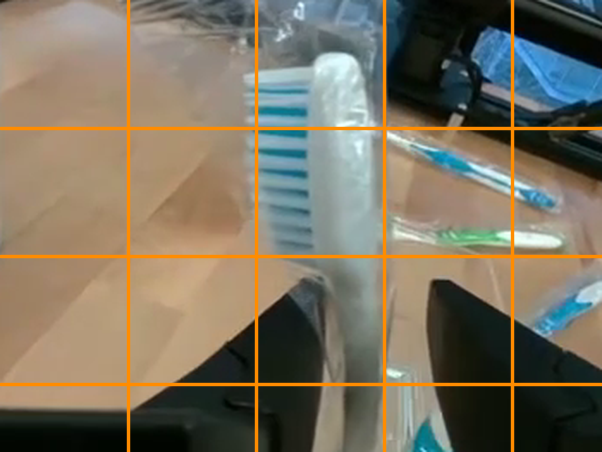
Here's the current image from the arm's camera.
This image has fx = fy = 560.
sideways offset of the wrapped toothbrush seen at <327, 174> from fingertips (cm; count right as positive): -0.9
